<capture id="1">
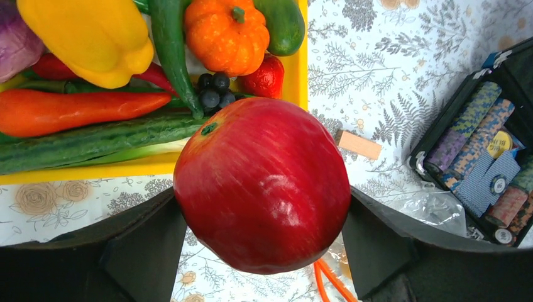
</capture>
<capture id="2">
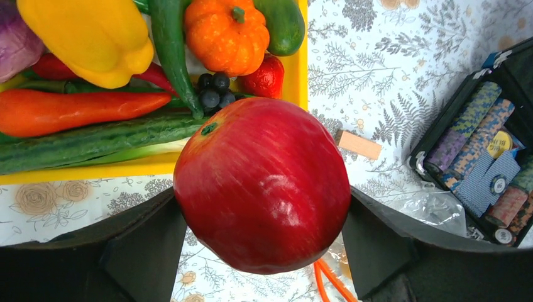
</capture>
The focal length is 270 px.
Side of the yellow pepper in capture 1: left.
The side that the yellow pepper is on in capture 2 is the left.
